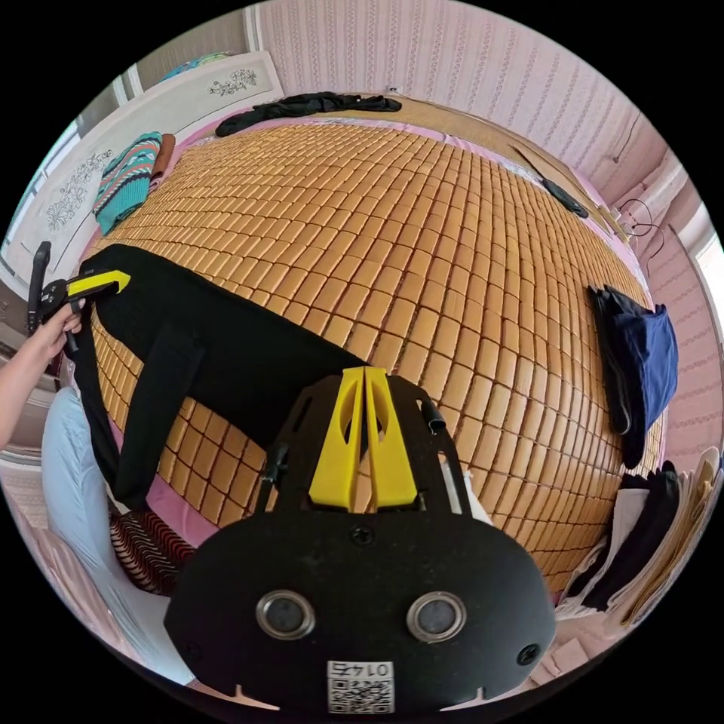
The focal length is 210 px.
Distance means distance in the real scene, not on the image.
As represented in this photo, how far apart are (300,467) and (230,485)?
141mm

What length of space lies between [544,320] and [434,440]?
235 mm

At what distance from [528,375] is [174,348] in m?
0.366

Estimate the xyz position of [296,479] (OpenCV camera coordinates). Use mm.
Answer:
(-22, 36, 62)

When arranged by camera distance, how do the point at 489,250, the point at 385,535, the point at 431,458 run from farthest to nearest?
the point at 489,250 → the point at 431,458 → the point at 385,535

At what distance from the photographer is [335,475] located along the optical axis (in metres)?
0.064

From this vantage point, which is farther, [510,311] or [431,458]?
[510,311]

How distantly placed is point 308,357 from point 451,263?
0.181m

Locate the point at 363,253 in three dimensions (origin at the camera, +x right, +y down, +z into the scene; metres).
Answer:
(0.000, -0.123, 0.204)

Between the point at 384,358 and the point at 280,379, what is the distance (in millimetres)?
88

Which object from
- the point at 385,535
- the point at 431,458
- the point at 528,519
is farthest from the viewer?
the point at 528,519

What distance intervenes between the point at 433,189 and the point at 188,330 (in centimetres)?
37.1

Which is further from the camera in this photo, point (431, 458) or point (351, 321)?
point (351, 321)

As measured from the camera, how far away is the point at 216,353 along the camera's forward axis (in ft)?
0.566

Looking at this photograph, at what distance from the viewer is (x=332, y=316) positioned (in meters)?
0.182

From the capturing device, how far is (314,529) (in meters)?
0.045

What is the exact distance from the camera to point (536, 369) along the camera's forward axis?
0.173 meters

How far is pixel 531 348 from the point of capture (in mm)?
179

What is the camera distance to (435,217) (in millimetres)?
219

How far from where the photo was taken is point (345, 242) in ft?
0.686

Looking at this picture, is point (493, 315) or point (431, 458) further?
point (493, 315)

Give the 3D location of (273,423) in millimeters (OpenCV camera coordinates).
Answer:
(-74, 44, 161)

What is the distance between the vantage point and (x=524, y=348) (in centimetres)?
17.9
